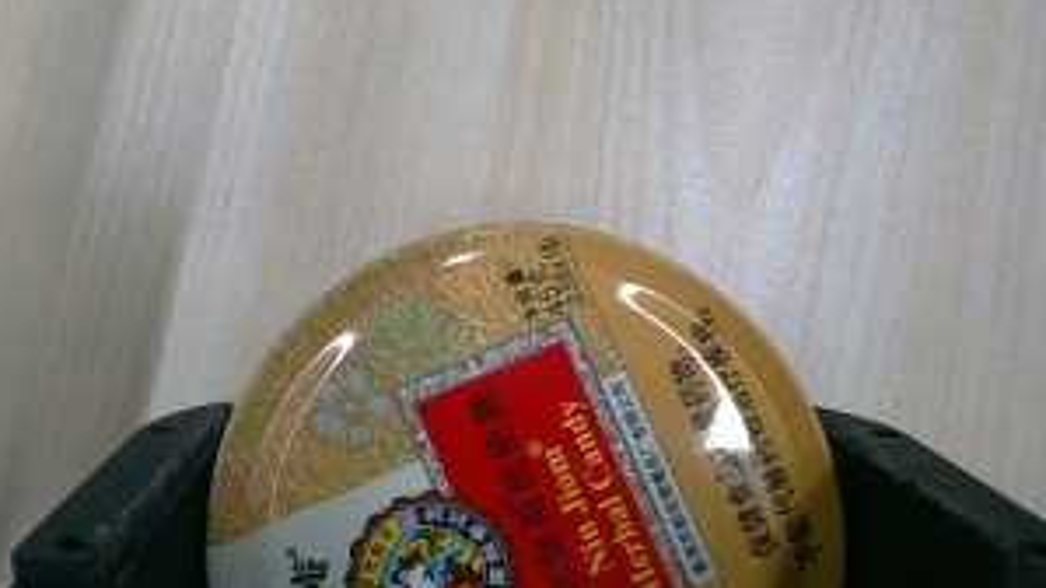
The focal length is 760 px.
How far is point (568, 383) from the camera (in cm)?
7.3
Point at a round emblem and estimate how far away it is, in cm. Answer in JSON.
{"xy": [432, 579], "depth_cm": 7.2}
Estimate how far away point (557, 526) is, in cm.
7.2
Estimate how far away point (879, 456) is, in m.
0.08
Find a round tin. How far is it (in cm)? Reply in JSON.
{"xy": [523, 551], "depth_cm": 7.2}
